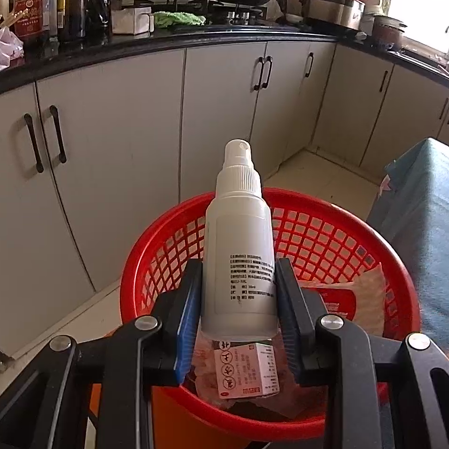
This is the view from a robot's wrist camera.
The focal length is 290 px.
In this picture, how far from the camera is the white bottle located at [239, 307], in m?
0.095 metres.
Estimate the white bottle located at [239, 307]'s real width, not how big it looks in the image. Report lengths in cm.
2.8 centimetres.
